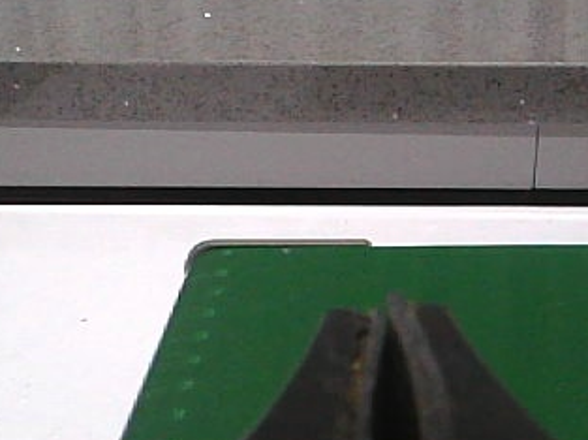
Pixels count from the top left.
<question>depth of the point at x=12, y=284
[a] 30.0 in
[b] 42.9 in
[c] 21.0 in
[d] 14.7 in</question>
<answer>c</answer>
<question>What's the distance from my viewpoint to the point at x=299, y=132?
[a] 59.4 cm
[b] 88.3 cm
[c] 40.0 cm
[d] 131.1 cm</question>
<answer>a</answer>
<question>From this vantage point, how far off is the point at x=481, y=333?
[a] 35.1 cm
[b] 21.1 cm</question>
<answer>a</answer>
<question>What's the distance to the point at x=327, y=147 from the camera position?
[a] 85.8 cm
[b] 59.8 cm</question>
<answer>b</answer>
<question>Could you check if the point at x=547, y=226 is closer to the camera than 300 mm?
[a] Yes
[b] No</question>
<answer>b</answer>
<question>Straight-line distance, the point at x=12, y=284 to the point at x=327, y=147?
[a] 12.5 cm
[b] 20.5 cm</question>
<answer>b</answer>
